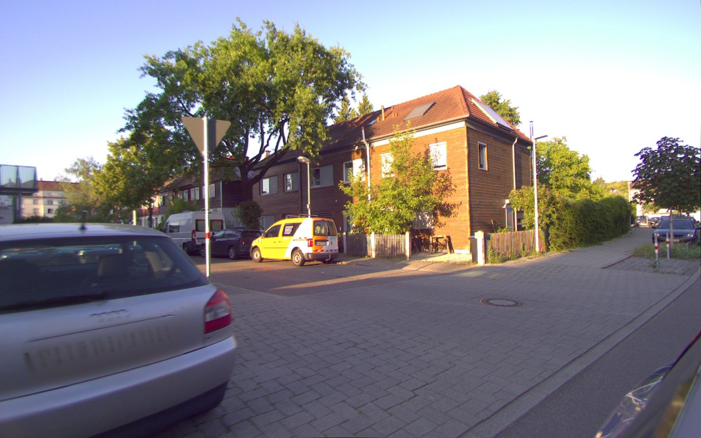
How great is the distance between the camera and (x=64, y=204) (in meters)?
64.0

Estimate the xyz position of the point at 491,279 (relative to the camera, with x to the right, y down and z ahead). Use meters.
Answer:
(3.70, 1.57, 9.19)

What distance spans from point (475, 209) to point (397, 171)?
4097 mm

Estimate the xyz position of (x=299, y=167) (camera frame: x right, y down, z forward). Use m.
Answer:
(-3.18, -3.14, 25.10)

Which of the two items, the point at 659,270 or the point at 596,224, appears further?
the point at 596,224

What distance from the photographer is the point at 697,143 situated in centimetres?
1524

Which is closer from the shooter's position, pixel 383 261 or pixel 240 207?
pixel 383 261

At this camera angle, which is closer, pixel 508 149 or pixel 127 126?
pixel 127 126

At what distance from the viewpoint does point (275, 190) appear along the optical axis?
2740cm

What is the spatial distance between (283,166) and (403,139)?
12.8 meters

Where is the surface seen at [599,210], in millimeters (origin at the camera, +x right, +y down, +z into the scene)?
(13975, -225, 19975)

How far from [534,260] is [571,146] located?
63.5 ft

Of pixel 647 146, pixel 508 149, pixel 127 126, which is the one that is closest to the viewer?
pixel 647 146

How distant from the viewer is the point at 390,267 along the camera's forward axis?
12.2m

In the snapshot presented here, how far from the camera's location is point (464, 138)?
54.5 feet

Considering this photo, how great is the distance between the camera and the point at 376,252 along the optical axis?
1533 centimetres

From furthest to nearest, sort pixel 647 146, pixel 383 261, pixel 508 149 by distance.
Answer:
pixel 508 149
pixel 647 146
pixel 383 261

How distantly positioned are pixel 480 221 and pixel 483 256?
5566mm

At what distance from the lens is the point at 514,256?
13.3m

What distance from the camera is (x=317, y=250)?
43.8ft

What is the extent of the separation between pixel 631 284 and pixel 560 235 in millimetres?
9115

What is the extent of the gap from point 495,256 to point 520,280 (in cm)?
333

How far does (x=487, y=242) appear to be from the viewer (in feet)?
40.1
